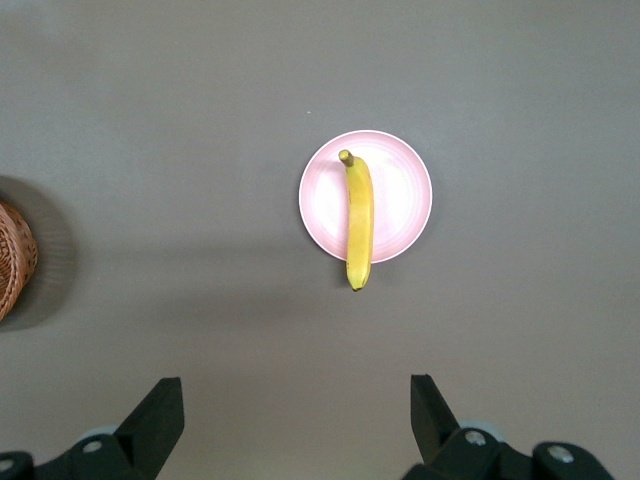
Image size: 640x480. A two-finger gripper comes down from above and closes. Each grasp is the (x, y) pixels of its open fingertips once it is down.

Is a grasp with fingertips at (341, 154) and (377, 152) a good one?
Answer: No

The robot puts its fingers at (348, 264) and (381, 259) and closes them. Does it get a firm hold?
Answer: No

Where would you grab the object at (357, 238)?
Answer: [[340, 221], [379, 218]]

